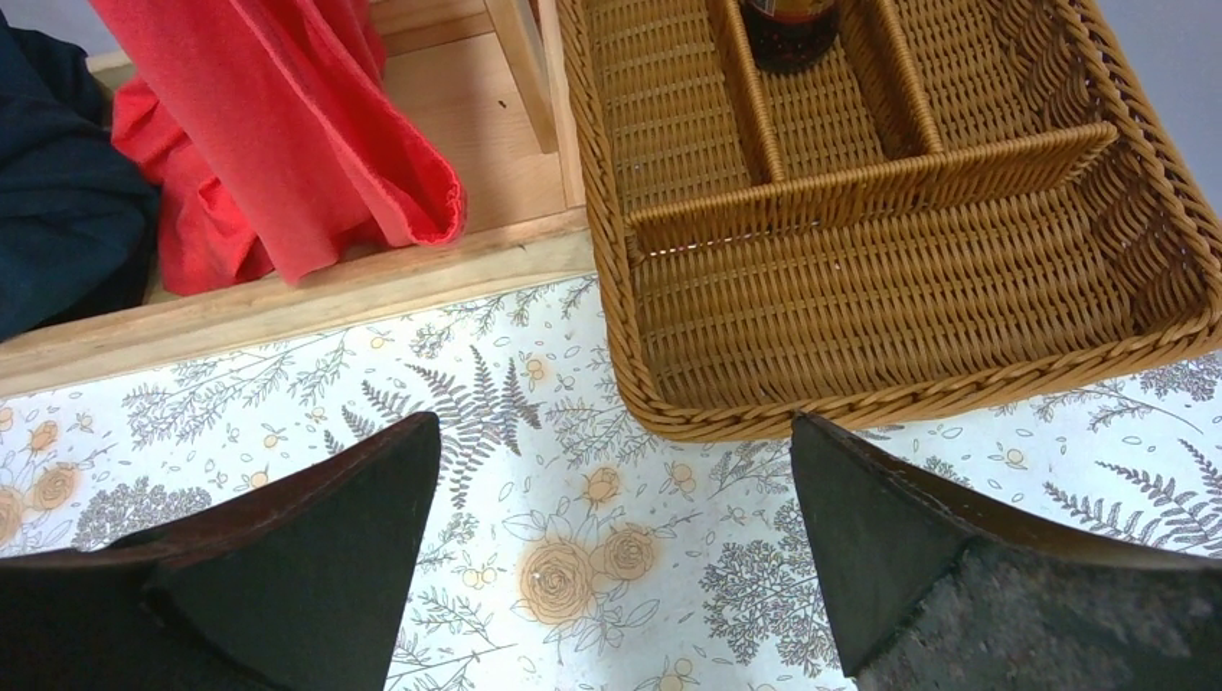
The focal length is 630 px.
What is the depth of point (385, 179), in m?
0.24
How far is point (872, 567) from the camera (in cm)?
10.3
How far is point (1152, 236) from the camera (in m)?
0.32
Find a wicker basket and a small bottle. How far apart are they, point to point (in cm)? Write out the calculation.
Wicker basket: at (905, 226), depth ≈ 36.9 cm
Small bottle: at (787, 35), depth ≈ 38.8 cm
Offset across the image ≈ 14.0 cm
Depth offset = 38.8 - 36.9 = 1.9 cm
Total distance = √(offset across the image² + depth offset²) = √(14.0² + 1.9²) = 14.1 cm
